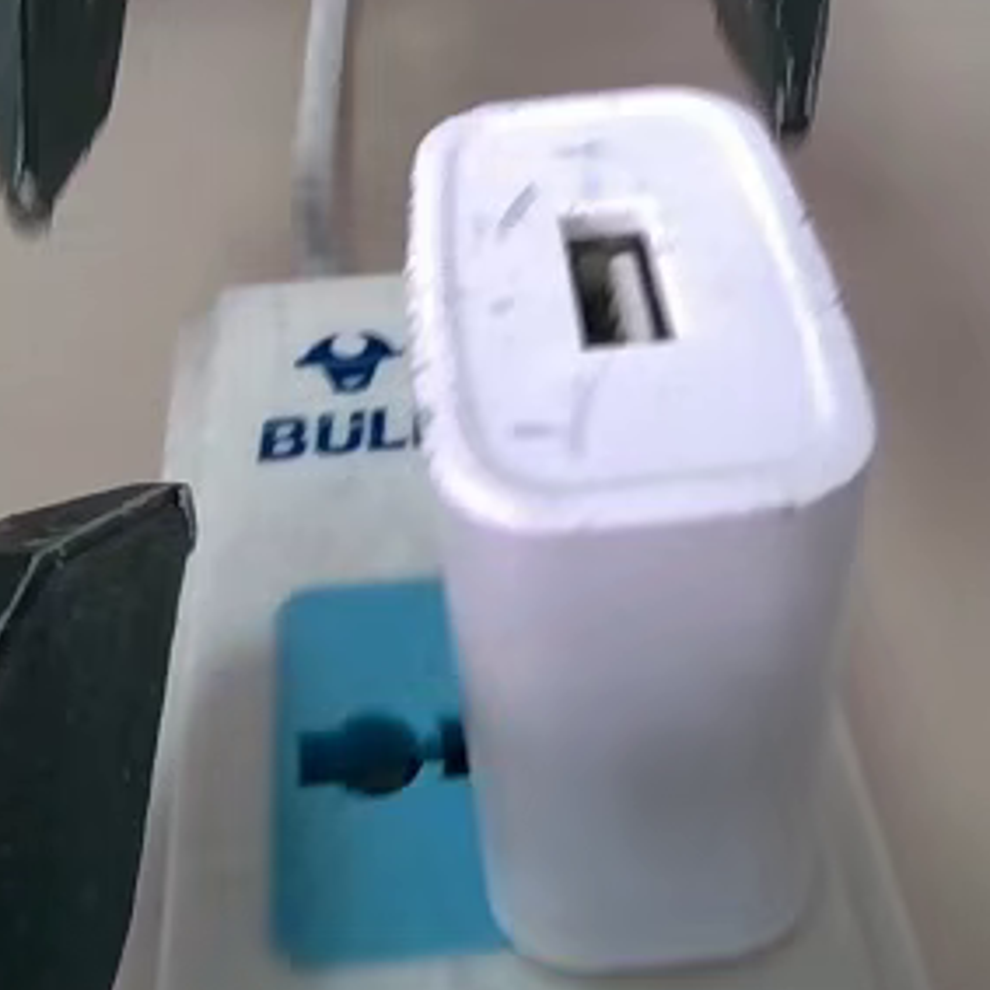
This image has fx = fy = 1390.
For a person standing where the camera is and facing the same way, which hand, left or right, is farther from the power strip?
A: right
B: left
A
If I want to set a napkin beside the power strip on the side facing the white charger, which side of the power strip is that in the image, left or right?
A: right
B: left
A
